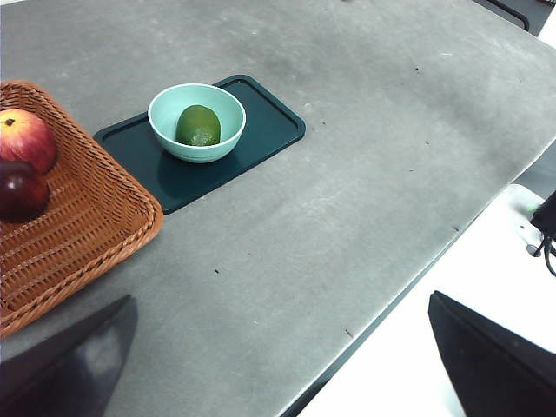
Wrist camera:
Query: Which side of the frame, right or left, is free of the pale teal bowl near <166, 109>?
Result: Right
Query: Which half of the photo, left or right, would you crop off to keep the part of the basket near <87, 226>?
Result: Right
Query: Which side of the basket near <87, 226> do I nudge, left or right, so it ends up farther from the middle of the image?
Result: Right
